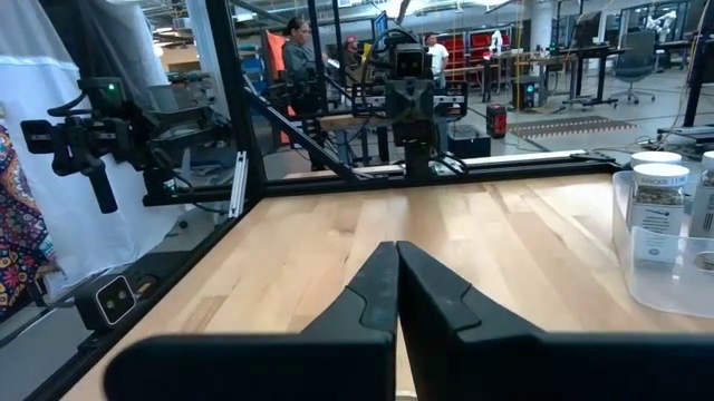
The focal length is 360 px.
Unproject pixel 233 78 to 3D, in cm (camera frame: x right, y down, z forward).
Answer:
(-25.1, -25.6, 74.6)

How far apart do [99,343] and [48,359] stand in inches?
1.88

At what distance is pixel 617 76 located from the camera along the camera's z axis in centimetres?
457.1

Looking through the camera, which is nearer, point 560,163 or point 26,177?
point 560,163

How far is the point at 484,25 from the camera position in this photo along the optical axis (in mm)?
4470

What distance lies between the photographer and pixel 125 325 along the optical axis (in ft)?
1.316

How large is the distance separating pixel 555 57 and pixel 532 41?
0.361m

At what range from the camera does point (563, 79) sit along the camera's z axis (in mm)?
4815

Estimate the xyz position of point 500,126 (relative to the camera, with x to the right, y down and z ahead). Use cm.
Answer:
(170.2, -90.1, 427.3)

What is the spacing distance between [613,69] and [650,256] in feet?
18.181

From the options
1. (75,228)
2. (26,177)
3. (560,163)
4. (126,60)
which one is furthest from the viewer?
(126,60)

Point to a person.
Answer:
[298, 50]

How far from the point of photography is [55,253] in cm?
228.0

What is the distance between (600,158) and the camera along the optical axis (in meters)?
0.734

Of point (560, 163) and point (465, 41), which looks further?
point (465, 41)

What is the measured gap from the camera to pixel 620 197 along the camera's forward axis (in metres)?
0.430

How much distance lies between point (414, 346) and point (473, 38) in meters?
5.113

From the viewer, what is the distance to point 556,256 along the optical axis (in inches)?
17.44
